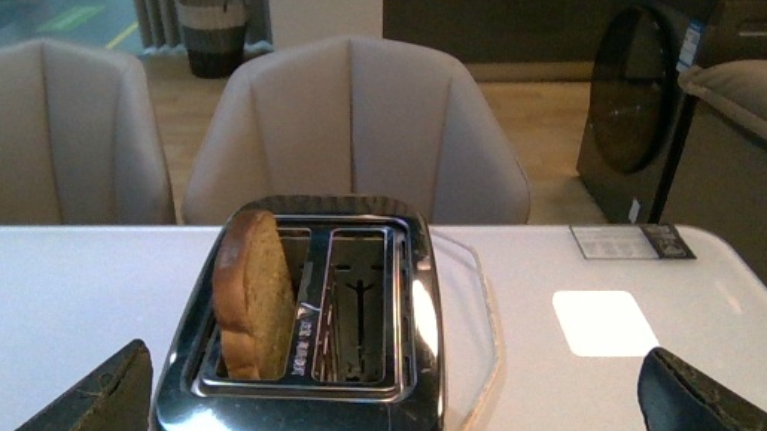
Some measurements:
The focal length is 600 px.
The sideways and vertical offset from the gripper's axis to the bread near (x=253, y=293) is 6.0 cm left and 12.5 cm down.
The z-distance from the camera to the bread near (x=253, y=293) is 32.9 cm.
